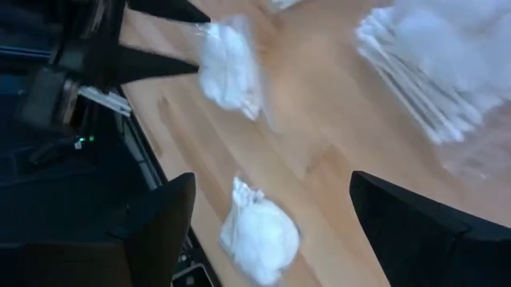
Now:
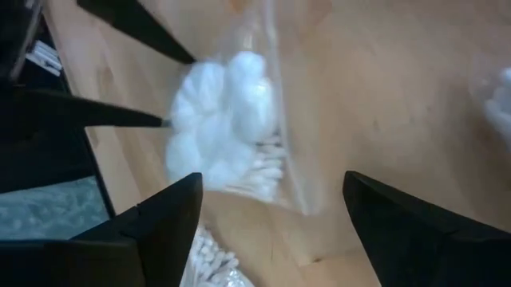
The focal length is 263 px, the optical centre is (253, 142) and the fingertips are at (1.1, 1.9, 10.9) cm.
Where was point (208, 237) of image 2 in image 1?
[243, 183]
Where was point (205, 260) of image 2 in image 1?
[243, 196]
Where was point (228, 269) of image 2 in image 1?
[260, 202]
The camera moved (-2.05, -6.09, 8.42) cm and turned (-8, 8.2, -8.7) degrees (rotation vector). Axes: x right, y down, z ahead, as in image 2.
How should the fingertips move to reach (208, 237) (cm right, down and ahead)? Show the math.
Match in image 1: (243, 183)
Lens distortion: small
Corrected for the turn = (243, 183) rotated by (8, -8.2, 8.7) degrees = (202, 142)
Shift in y = 142 − 237 = -95 px
Pixels from centre = 142 − 142 = 0 px
Depth = (focal length × move down − pixels from centre × move ahead) ÷ shift = (263 × (-6.09) − 0 × 8.42) ÷ (-95) = (-1601.67 − 0) ÷ (-95) = -1601.67 ÷ (-95) = 16.9 cm
Right of the camera = (x − centre x) × depth ÷ focal length = (208 − 253) × 16.9 ÷ 263 = -2.9 cm
Down from the camera = (y − centre y) × depth ÷ focal length = (237 − 142) × 16.9 ÷ 263 = 6.1 cm
From the fingertips = (right, down, depth) − fingertips = (-2.9, 6.1, 16.9) − (1.1, 1.9, 10.9) = (-4.0, 4.2, 6.0) cm
Between the fingers? no
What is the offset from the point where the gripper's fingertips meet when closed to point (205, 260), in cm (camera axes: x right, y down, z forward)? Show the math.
Match in image 1: (243, 196)
Lens distortion: small
Corrected for the turn = (243, 196) rotated by (8, -8.2, 8.7) degrees = (200, 154)
Shift in y = 154 − 260 = -106 px
Pixels from centre = 154 − 142 = 12 px
Depth = (focal length × move down − pixels from centre × move ahead) ÷ shift = (263 × (-6.09) − 12 × 8.42) ÷ (-106) = (-1601.67 − 101.04) ÷ (-106) = -1702.71 ÷ (-106) = 16.1 cm
Right of the camera = (x − centre x) × depth ÷ focal length = (205 − 253) × 16.1 ÷ 263 = -2.9 cm
Down from the camera = (y − centre y) × depth ÷ focal length = (260 − 142) × 16.1 ÷ 263 = 7.2 cm
From the fingertips = (right, down, depth) − fingertips = (-2.9, 7.2, 16.1) − (1.1, 1.9, 10.9) = (-4.0, 5.3, 5.2) cm
Between the fingers? no
